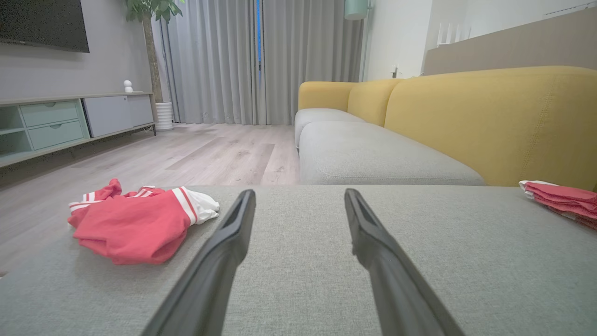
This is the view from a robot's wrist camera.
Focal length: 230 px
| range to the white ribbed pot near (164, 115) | 2.91 meters |
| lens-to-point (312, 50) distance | 3.38 meters |
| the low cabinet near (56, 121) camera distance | 1.51 meters |
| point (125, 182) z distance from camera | 1.40 meters |
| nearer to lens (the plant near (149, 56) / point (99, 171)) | Point (99, 171) |
